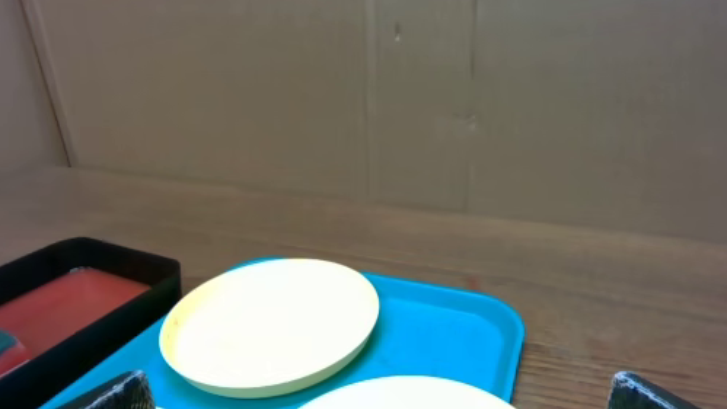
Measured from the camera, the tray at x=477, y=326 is 15.6 in away.
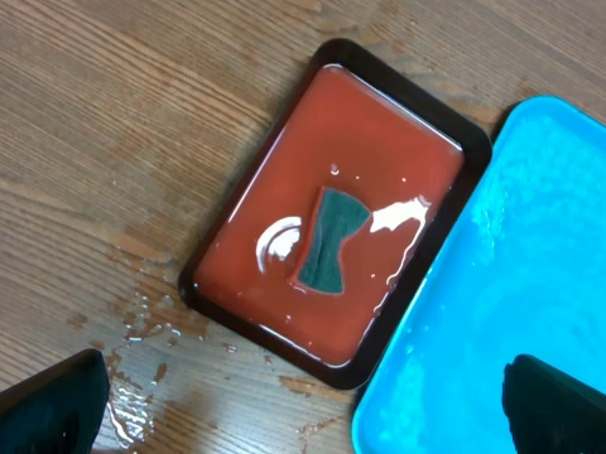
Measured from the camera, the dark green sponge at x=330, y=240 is 15.2 in away.
